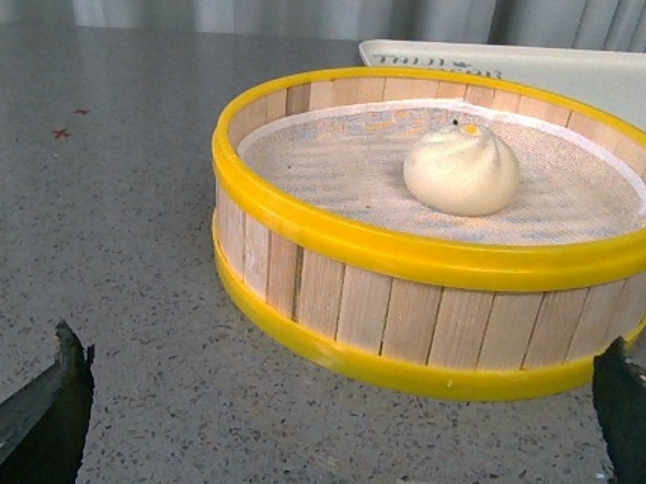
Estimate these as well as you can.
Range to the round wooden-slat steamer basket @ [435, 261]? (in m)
0.20 m

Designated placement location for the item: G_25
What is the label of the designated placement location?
G_25

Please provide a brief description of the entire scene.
A round container with slatted sides and yellow rims stands on a speckled grey surface, holding a single pale bun with a pleated top. Part of a cream-white tray is visible behind it, and dark gripper fingers appear at the lower left and right edges. Pale, vertically folded material can be seen in the background.

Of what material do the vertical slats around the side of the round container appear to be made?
The slats appear to be made of wood or bamboo.

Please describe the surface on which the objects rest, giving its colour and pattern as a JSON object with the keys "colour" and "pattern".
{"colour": "grey", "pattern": "speckled"}

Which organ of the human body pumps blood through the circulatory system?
The heart

